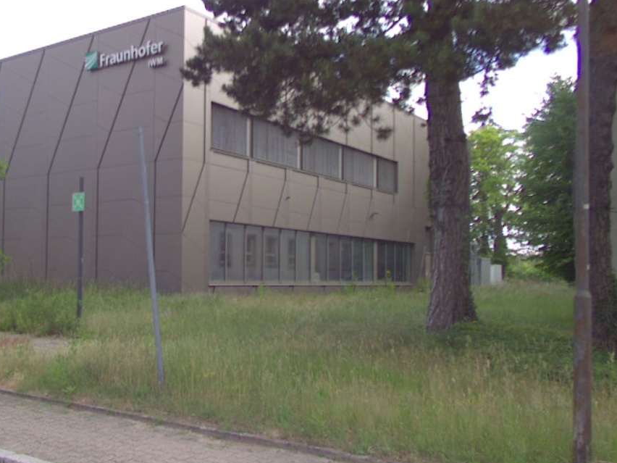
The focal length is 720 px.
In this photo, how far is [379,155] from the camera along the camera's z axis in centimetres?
3736

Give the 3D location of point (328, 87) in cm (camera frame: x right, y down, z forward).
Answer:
(25, -196, 1052)

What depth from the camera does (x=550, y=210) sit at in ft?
164

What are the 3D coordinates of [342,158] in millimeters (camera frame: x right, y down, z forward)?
(1457, -3240, 34350)

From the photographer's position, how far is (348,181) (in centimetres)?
3476

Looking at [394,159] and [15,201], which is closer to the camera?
[15,201]

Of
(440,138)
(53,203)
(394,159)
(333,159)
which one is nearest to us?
(440,138)

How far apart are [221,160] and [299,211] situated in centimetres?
559

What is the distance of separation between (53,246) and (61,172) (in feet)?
9.05

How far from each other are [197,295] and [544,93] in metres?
37.9

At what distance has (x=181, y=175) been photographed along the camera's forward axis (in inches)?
925

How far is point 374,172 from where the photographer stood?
122ft

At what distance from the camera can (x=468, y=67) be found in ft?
30.5

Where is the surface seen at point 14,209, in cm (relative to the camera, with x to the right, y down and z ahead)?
(-1171, -92, 2749)

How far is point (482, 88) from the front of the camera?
9.47 meters

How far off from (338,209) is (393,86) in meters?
23.2

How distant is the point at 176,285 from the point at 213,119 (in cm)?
592

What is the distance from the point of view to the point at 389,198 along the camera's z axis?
1518 inches

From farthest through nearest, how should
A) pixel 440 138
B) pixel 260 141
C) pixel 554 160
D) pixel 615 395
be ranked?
pixel 554 160
pixel 260 141
pixel 440 138
pixel 615 395

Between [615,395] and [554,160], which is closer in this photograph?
[615,395]

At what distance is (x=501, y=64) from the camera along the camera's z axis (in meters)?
9.21

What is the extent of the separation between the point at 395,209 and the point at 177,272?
59.3ft

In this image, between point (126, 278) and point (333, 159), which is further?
point (333, 159)
